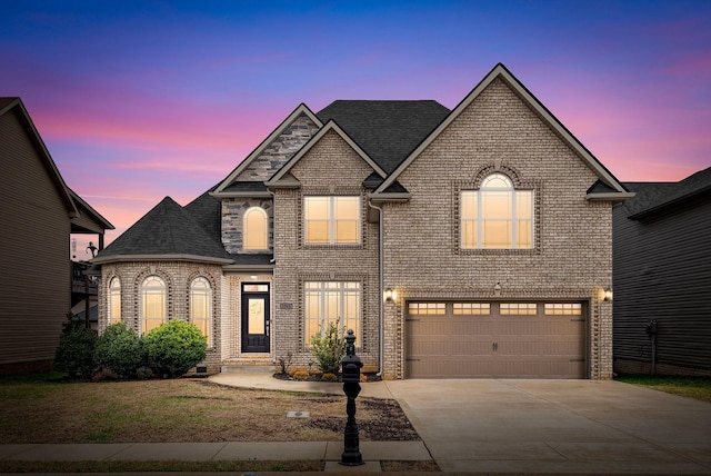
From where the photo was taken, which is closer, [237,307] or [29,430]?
[29,430]

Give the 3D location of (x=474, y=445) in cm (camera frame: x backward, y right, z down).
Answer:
(-1045, 192, 333)

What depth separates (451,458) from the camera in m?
9.57

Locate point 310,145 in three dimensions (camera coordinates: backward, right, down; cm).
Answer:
(-2264, -157, -323)

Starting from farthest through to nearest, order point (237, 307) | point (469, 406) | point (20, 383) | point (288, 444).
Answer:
point (237, 307) > point (20, 383) > point (469, 406) > point (288, 444)

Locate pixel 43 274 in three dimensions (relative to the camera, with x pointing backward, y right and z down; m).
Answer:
(-26.34, -12.64, 1.46)

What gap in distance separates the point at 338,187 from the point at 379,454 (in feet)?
46.1

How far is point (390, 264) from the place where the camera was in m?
20.4

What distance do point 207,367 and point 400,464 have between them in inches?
564

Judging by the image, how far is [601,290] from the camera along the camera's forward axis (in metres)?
20.3

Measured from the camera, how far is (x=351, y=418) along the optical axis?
373 inches

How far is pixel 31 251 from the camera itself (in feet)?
83.1

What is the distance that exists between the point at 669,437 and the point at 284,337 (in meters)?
14.0

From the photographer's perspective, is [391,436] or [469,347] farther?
[469,347]

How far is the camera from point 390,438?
35.8ft

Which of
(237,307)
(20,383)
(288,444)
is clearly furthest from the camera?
(237,307)

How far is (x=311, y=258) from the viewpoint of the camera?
75.0ft

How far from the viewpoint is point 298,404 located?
14789 mm

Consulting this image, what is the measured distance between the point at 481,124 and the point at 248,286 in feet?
33.5

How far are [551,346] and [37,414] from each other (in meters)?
14.7

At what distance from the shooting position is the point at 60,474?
8.76 metres

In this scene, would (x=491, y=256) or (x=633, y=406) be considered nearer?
(x=633, y=406)

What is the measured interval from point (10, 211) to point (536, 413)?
65.5 ft
